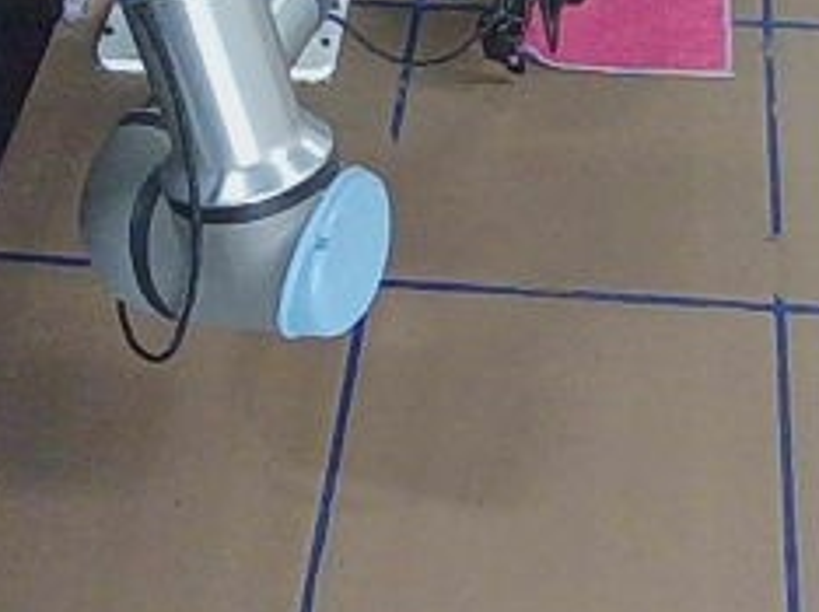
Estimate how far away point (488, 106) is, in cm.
139.5
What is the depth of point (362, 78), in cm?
141.2
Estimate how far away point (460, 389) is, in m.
1.183
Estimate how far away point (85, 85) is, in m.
1.401
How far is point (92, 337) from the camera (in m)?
1.220
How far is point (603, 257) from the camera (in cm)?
127.3
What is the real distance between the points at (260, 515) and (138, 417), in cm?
15.6
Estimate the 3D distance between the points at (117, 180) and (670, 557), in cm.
53.4
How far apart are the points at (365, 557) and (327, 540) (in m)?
0.037
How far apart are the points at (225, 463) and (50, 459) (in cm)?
15.5
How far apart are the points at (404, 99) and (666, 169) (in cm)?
29.7
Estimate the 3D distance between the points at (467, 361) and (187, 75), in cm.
49.3
